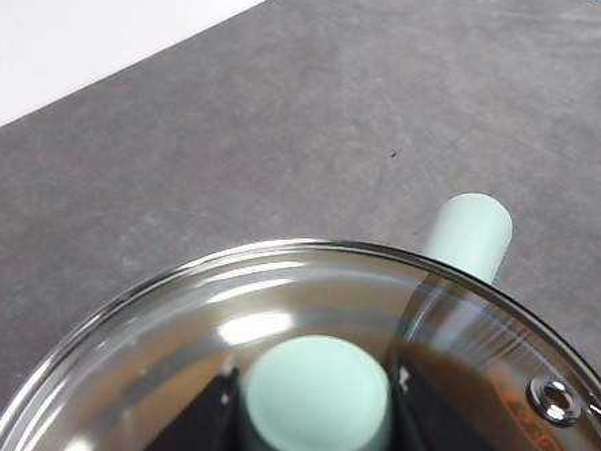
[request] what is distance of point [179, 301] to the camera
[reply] 6.8 inches
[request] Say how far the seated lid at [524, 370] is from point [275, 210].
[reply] 11.5 inches
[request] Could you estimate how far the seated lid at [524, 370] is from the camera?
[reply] 6.2 inches
